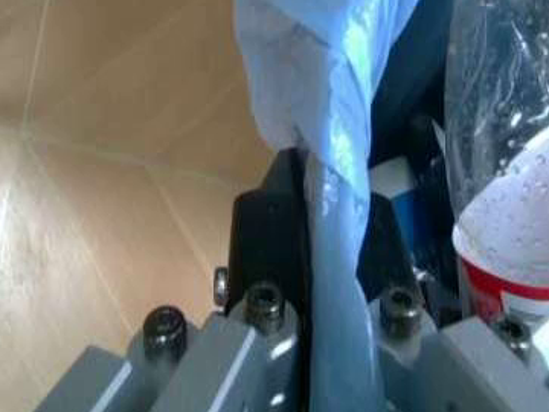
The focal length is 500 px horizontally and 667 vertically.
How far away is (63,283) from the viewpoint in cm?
78.2

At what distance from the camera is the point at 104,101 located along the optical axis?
2.760ft

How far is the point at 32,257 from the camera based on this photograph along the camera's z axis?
0.775m

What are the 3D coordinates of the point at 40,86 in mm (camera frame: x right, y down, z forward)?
(-385, -149, 813)

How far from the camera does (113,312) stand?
0.798 m

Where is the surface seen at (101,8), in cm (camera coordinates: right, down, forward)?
(-30.2, -26.0, 86.1)

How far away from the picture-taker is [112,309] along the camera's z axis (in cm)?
79.9

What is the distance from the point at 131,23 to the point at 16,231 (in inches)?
12.85

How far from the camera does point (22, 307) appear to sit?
0.760 meters

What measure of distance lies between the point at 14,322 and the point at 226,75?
0.466m

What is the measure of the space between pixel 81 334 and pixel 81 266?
0.080 m

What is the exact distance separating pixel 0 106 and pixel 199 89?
324 millimetres

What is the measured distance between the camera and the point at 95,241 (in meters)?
0.805

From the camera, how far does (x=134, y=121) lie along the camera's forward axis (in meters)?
0.852

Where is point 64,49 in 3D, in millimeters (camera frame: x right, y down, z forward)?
(-354, -199, 833)

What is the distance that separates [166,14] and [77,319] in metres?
0.425

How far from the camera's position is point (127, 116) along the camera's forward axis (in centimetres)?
84.9
